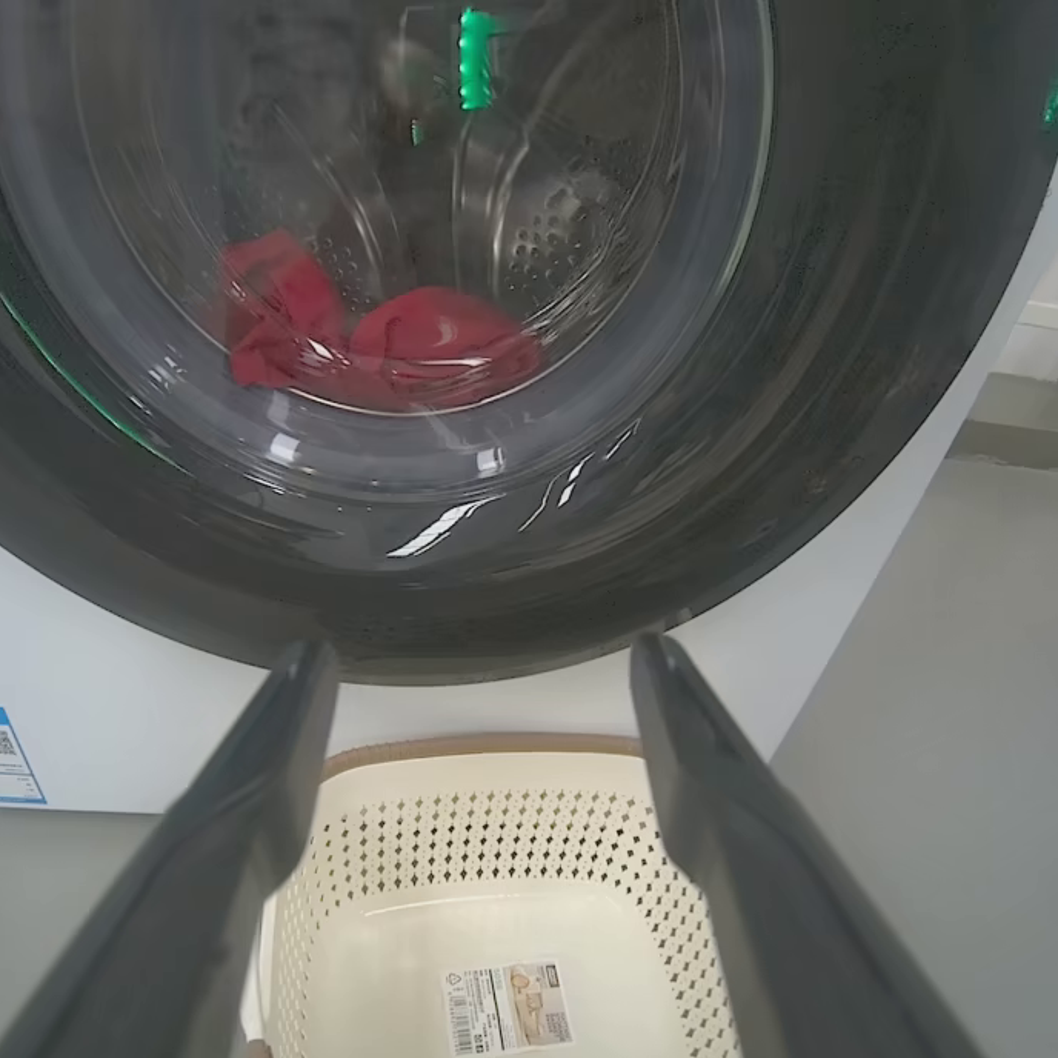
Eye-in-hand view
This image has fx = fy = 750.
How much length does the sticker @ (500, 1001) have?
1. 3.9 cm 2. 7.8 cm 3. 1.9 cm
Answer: 2. 7.8 cm
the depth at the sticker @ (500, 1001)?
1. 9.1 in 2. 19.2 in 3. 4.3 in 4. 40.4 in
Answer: 2. 19.2 in
